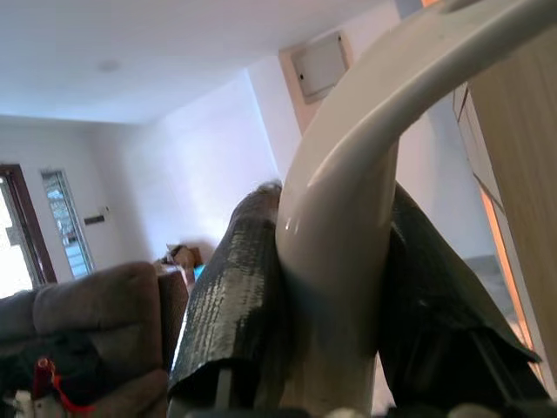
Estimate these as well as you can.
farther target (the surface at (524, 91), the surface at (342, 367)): surface at (524, 91)
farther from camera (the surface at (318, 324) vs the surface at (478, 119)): surface at (478, 119)
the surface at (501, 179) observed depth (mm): 826
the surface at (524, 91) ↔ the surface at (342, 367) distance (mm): 930
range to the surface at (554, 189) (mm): 786
